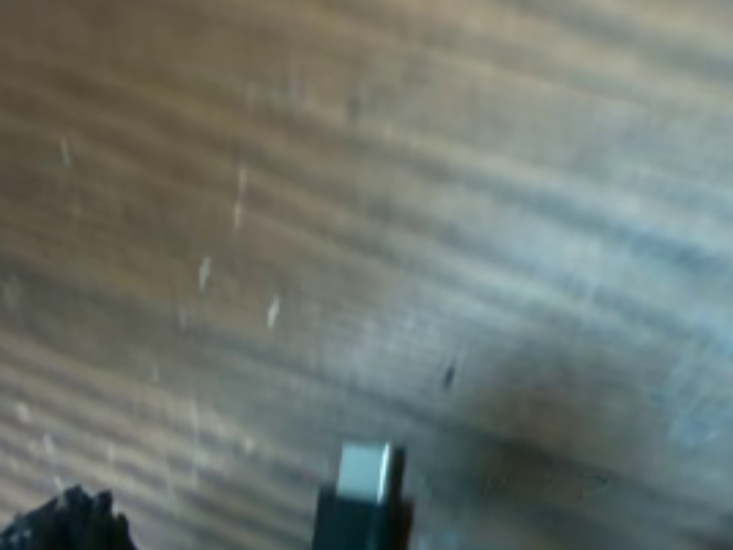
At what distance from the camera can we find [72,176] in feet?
0.48

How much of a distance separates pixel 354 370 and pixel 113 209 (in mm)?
47

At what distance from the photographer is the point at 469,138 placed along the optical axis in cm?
13.6

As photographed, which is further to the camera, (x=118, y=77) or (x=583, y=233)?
(x=118, y=77)

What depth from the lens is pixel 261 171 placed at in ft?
0.46

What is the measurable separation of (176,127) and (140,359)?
1.46 inches

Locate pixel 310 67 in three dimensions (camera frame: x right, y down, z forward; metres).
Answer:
(-0.009, -0.034, 0.143)

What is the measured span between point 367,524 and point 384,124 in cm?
5.9

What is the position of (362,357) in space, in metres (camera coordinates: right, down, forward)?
(0.000, 0.012, 0.132)

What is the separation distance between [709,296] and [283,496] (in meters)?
0.07

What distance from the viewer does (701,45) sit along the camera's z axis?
0.430 ft

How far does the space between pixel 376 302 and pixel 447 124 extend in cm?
3.0

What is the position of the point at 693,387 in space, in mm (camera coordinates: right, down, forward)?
(46, 16, 122)

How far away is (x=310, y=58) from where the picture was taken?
5.63 inches

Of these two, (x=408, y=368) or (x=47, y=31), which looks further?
(x=47, y=31)

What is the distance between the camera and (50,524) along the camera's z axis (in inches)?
3.43

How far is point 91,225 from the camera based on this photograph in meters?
0.14

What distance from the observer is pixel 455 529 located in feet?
0.41

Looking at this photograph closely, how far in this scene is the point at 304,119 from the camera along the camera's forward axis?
141 mm

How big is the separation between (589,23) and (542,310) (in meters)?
0.05
